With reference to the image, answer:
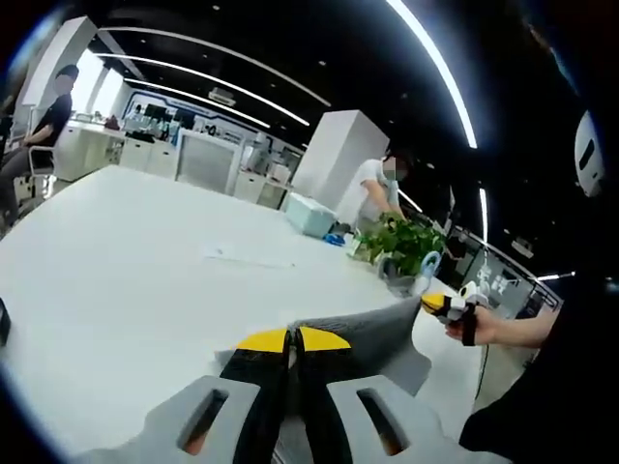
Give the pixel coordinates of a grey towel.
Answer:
[379, 333]

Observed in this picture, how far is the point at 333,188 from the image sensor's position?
3439 mm

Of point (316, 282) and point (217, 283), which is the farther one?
point (316, 282)

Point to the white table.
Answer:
[126,280]

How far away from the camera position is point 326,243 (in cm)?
92.6

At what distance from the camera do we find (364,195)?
1.632 m

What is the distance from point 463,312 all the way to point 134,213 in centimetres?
76.0

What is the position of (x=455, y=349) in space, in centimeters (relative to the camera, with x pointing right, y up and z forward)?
(46.5, -34.4, 41.1)

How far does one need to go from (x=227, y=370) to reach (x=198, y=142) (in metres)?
1.168

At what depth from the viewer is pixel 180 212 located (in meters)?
0.524

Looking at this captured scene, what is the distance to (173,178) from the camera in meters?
1.078

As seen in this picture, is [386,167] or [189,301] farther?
[386,167]

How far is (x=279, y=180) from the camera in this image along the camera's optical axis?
3.327m

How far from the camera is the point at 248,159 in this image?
11.167 feet

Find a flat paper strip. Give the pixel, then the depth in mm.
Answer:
[240, 257], 454 mm

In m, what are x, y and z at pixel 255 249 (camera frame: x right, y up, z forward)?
(-0.118, -0.039, 0.529)

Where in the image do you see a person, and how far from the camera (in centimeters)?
[375,188], 148.3 centimeters

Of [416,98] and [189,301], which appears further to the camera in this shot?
[416,98]

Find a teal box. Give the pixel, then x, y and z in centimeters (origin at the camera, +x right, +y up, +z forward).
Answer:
(311, 215), at (4.7, 8.5, 87.3)

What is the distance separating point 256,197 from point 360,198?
1515 millimetres

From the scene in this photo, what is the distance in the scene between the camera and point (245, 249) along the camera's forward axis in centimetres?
50.1

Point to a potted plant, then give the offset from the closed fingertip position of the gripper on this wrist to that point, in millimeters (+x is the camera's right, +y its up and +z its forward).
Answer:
(404,249), offset (425, -10, 632)

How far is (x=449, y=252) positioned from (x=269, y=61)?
16.410ft
